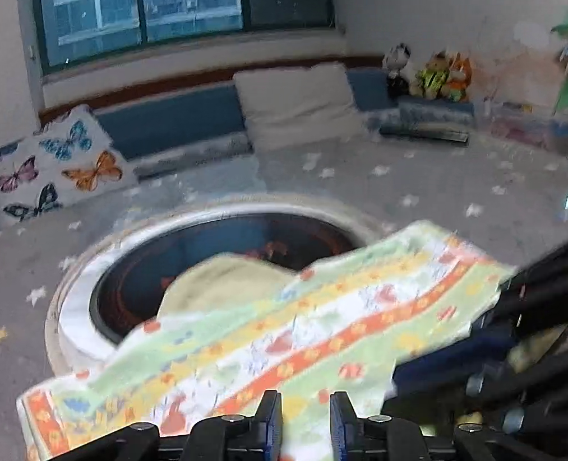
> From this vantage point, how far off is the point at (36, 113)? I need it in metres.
1.77m
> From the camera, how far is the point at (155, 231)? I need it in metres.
0.43m
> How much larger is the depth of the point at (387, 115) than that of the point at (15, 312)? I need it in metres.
1.89m
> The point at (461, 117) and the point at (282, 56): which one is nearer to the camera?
the point at (461, 117)
